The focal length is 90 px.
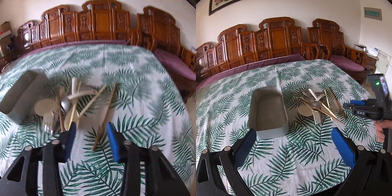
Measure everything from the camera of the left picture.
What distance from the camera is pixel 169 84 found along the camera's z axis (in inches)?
11.07

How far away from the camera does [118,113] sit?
0.691 ft

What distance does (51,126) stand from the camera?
0.179 meters

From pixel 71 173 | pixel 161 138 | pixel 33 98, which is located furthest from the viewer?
pixel 33 98

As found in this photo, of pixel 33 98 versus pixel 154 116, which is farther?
pixel 33 98

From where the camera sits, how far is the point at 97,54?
44.1 centimetres

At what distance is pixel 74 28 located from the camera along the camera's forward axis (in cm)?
97.4

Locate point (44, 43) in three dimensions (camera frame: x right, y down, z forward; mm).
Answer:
(-835, -906, 1123)

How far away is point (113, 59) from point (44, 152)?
418 mm

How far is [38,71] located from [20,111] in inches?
6.87

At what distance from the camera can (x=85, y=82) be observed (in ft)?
0.944

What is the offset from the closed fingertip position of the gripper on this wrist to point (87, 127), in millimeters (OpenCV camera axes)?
(-13, 21, 62)

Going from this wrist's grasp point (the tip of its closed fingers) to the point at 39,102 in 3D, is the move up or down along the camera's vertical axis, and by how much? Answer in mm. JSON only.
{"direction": "up", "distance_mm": 31}

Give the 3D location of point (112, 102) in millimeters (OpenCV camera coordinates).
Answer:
(36, 11, 233)

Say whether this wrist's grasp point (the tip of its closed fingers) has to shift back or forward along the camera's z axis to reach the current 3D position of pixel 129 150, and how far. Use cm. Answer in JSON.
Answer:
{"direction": "back", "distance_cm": 6.3}

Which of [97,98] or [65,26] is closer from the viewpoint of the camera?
[97,98]

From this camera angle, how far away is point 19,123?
7.25 inches

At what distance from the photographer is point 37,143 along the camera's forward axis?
160 millimetres

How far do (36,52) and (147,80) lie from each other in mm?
1432

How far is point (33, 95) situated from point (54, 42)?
1301 millimetres

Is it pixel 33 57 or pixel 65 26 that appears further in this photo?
pixel 65 26

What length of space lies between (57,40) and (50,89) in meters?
1.255

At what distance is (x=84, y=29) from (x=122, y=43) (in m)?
0.535

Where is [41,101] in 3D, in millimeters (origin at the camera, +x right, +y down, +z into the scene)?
(-146, 9, 210)

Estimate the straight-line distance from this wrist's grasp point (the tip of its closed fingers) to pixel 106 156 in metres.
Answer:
0.075

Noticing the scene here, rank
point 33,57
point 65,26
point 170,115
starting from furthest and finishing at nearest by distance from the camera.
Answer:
point 65,26 → point 33,57 → point 170,115

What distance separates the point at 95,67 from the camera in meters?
0.348
